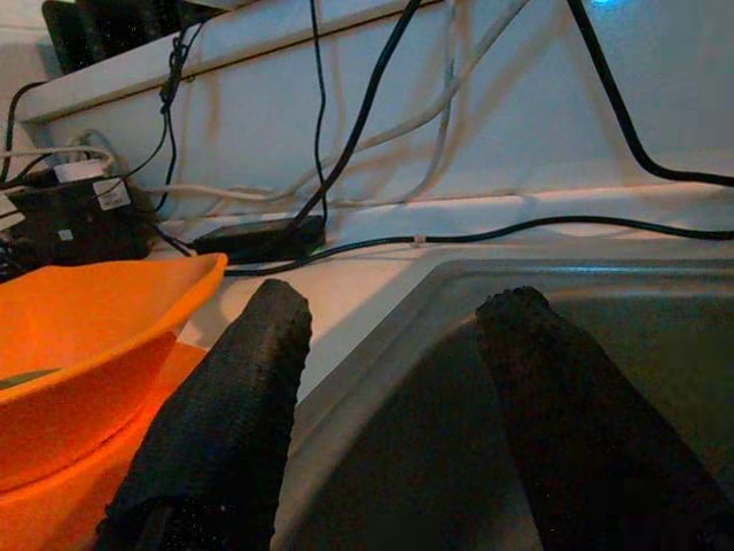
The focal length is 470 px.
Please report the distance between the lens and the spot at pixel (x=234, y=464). 5.9 cm
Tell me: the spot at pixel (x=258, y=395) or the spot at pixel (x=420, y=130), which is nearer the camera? the spot at pixel (x=258, y=395)
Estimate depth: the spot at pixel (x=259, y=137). 48.4 cm
